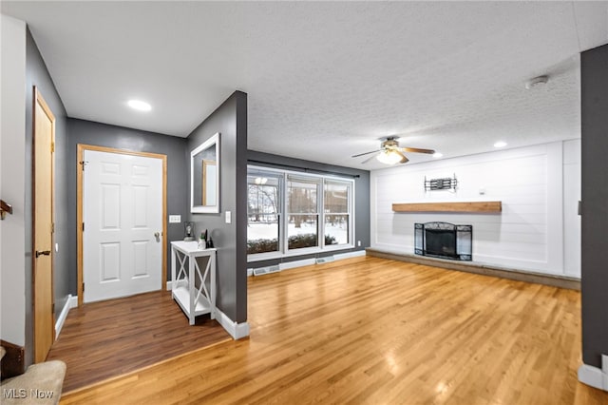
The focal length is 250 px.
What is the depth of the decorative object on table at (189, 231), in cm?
375.2
